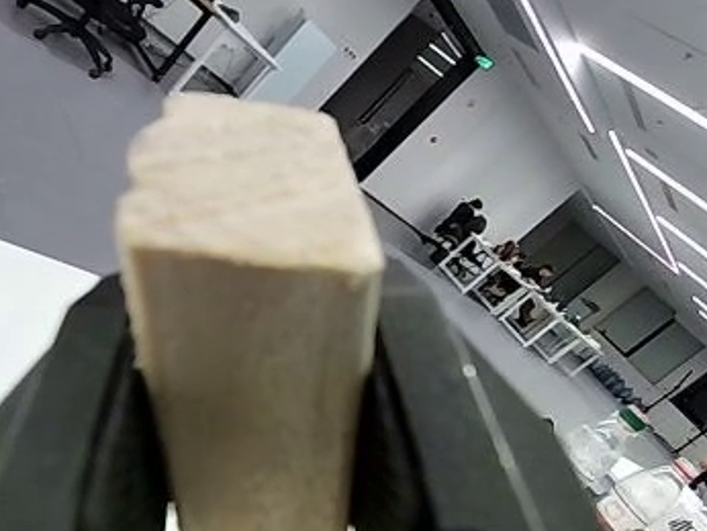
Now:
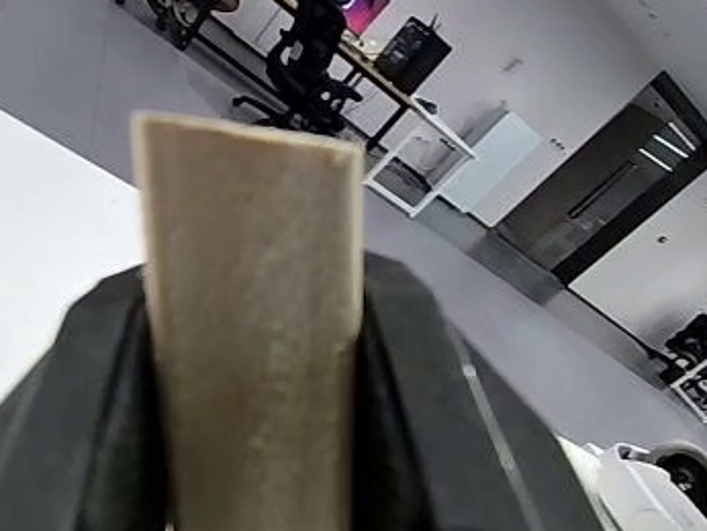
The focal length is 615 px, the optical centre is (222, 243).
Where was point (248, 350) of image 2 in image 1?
moved
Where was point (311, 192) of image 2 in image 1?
moved
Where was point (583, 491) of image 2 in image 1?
on the gripper
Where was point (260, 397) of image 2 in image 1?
moved
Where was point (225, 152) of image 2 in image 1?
moved
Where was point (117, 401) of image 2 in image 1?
on the gripper
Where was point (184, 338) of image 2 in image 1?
moved
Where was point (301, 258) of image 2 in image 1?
moved
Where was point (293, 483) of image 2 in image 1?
moved
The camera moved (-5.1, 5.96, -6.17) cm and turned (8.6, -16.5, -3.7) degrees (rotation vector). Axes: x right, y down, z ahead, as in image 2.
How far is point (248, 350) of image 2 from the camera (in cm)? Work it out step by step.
Same point in image 1: it moved, so can't triangulate
Depth by eye ≈ 6.6 cm
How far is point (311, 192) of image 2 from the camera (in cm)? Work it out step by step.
Same point in image 1: it moved, so can't triangulate
Depth by eye ≈ 6.3 cm
